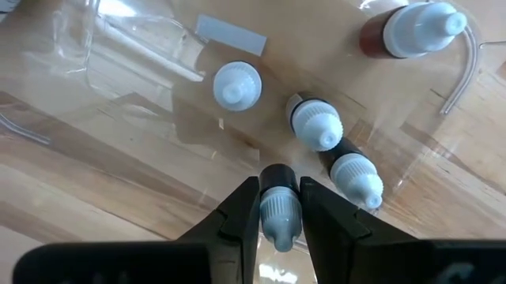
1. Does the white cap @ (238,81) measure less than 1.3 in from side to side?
Yes
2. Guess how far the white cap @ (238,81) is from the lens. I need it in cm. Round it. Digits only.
9
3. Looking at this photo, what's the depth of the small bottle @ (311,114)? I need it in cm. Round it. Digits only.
9
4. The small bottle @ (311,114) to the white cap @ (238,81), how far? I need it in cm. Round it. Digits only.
3
